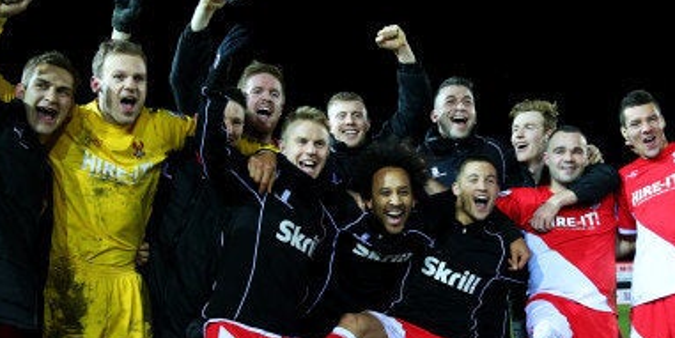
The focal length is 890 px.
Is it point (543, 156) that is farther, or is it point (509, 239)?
point (543, 156)

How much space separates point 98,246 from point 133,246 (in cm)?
21

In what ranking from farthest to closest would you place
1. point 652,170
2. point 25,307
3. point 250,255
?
point 652,170
point 250,255
point 25,307

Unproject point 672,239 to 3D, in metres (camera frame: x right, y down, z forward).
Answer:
(2.11, 0.45, 5.48)

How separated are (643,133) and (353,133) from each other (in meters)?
2.06

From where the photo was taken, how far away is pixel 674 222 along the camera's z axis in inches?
217

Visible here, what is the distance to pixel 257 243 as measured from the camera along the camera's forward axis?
4.79 m

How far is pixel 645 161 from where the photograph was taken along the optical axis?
232 inches

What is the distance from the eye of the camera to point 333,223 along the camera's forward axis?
16.7 feet

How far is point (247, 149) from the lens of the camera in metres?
5.57

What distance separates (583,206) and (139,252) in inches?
114

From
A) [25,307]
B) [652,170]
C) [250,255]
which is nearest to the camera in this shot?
[25,307]

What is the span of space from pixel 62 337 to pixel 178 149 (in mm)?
1178

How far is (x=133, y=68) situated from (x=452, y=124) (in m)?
2.68

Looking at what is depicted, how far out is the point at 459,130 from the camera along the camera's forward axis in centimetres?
659

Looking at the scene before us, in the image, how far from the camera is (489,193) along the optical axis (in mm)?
5443

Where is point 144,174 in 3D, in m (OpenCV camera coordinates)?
(-1.01, 0.03, 4.76)

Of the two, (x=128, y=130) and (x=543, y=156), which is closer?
(x=128, y=130)

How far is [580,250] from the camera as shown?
5.81 meters

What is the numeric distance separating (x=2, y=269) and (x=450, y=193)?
2757mm

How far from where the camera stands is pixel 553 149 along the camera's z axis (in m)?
5.99

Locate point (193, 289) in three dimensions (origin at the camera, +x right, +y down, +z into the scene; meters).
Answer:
(-0.80, 0.68, 5.04)
